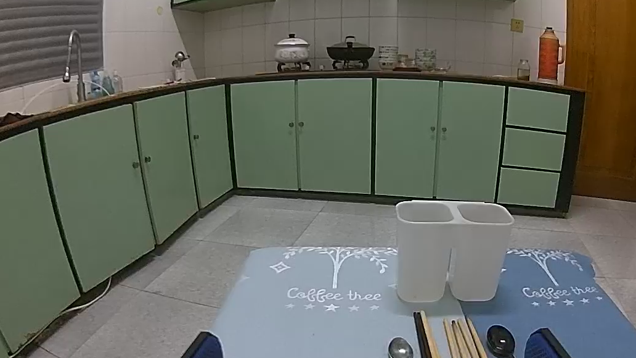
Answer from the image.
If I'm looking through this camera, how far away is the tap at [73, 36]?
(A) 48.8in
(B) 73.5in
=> (A) 48.8in
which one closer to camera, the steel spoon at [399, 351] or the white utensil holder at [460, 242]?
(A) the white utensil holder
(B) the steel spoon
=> (B) the steel spoon
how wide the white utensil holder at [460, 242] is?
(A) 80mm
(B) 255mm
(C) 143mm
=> (C) 143mm
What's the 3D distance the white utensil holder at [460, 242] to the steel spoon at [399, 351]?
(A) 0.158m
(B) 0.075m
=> (A) 0.158m
